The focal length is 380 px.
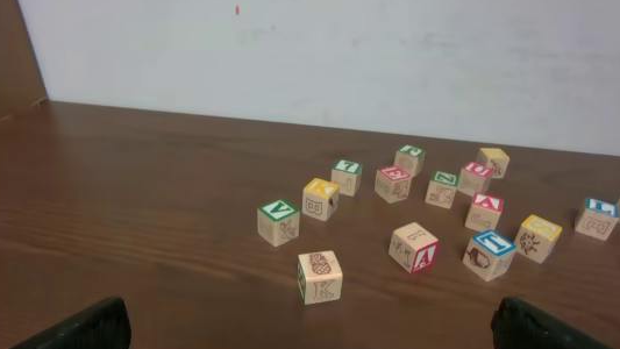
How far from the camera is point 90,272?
12.56 inches

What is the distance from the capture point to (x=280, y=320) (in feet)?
0.947

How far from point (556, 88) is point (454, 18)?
18.9cm

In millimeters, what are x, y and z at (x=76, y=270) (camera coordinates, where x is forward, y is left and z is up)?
(321, 202, -83)

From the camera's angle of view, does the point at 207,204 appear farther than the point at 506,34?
No

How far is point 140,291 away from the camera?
0.306m

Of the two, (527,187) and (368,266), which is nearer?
(368,266)

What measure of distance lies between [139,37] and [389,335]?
0.570 m

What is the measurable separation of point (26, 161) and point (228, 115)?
293 millimetres

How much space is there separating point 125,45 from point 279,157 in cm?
32.7

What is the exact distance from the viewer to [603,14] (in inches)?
19.89

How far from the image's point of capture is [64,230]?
366 millimetres

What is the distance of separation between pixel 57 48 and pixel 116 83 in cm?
10.7

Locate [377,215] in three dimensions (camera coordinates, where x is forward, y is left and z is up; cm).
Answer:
(41.6, -7.4, -4.6)

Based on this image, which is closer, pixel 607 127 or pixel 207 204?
pixel 207 204

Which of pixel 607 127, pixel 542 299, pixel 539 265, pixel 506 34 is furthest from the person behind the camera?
pixel 607 127

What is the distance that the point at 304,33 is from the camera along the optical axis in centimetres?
56.6

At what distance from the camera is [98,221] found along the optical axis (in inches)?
15.02

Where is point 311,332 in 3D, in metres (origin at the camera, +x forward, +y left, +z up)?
(0.282, -0.001, -0.119)

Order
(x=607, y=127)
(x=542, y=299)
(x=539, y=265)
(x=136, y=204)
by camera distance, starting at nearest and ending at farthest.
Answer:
(x=542, y=299) → (x=539, y=265) → (x=136, y=204) → (x=607, y=127)

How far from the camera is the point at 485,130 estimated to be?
1.978 feet

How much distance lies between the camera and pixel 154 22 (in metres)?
0.587

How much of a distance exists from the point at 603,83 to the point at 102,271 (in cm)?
67.8
